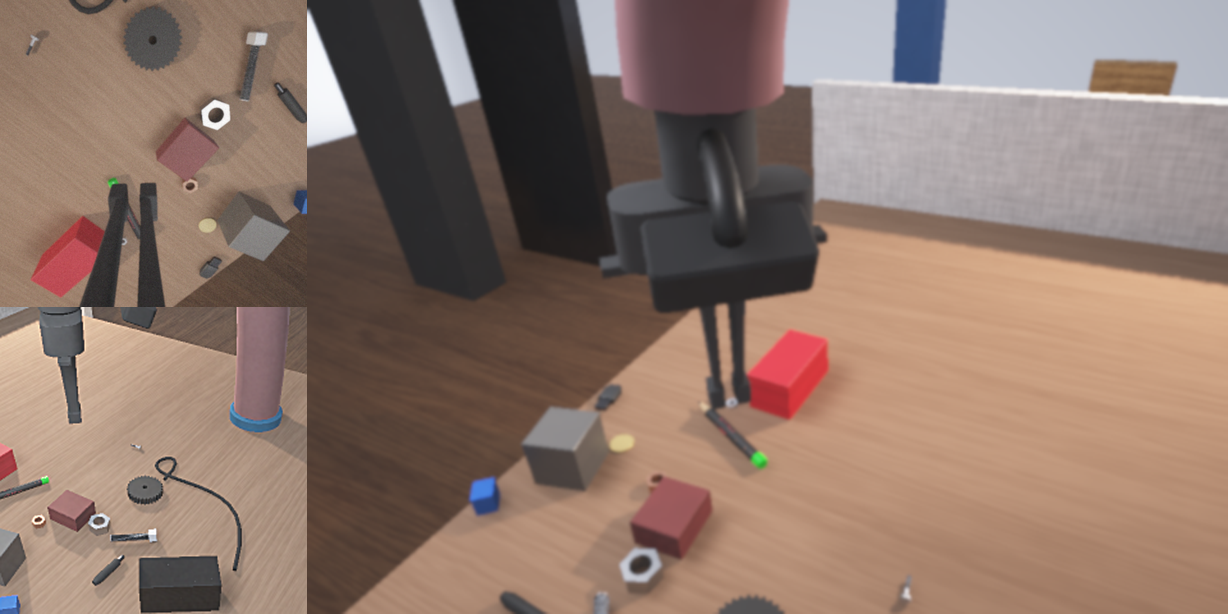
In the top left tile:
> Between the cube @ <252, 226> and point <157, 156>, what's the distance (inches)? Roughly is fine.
5 inches.
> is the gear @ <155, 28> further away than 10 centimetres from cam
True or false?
True.
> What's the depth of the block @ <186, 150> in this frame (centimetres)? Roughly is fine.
25 centimetres.
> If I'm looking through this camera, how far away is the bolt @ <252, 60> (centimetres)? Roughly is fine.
24 centimetres.
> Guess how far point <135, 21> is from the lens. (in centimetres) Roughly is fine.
22 centimetres.
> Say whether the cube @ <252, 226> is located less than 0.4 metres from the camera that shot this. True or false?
True.
